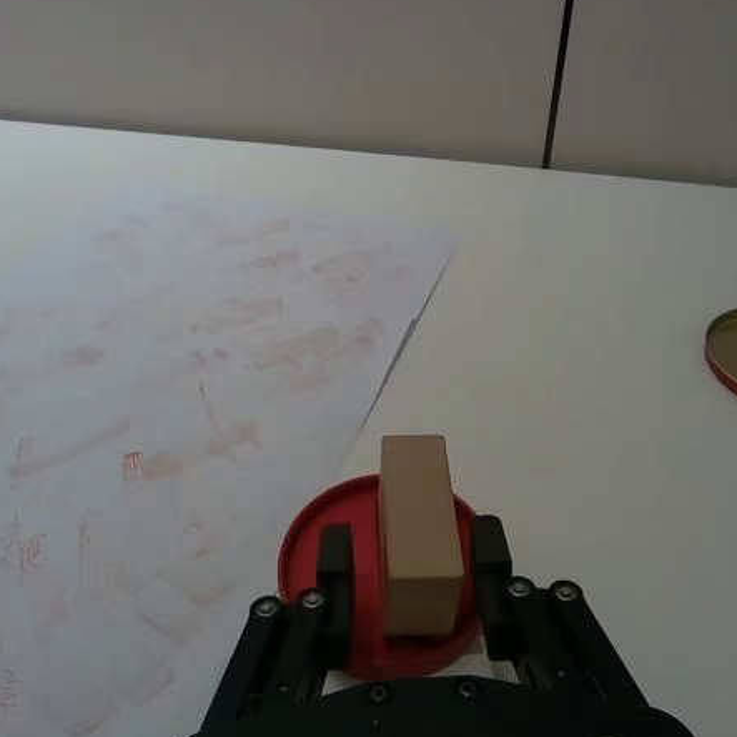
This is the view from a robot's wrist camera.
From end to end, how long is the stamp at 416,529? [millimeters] In the real world, the longest dimension of the stamp at 416,529 is about 51 millimetres.
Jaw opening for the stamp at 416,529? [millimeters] The estimated width of the stamp at 416,529 is 19 millimetres.
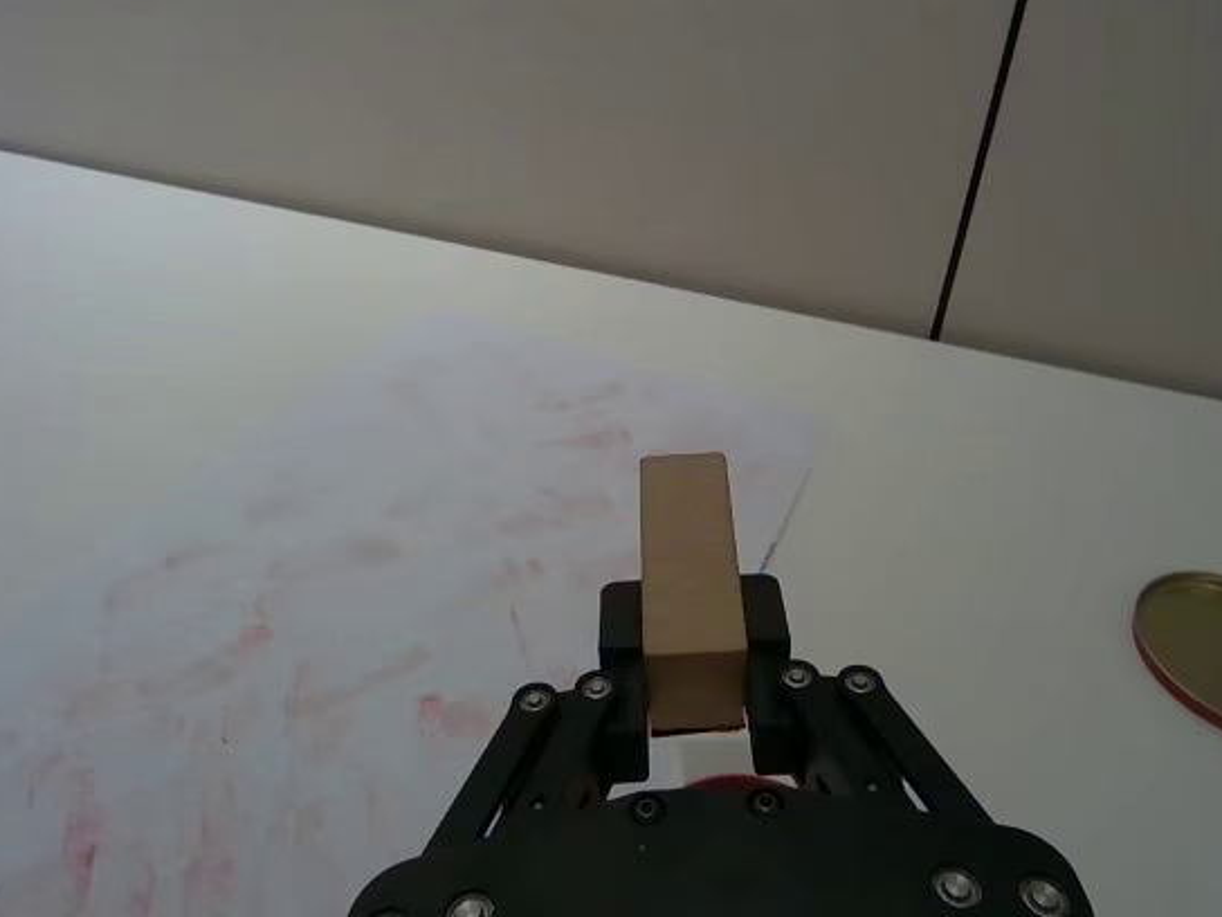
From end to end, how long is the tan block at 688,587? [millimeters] In the real world, the longest dimension of the tan block at 688,587 is about 52 millimetres.
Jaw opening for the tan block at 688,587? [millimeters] The estimated width of the tan block at 688,587 is 19 millimetres.
